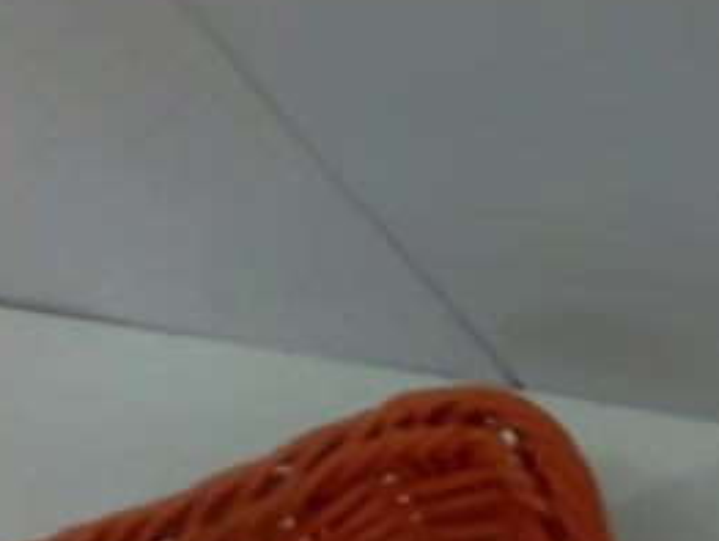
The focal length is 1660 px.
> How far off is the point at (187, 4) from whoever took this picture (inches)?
14.1
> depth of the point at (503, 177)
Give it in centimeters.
35.5
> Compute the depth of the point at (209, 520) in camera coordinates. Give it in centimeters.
34.5
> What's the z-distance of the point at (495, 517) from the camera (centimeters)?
32.6
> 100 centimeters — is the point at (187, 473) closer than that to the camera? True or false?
true
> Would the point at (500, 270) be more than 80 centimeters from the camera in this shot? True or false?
false
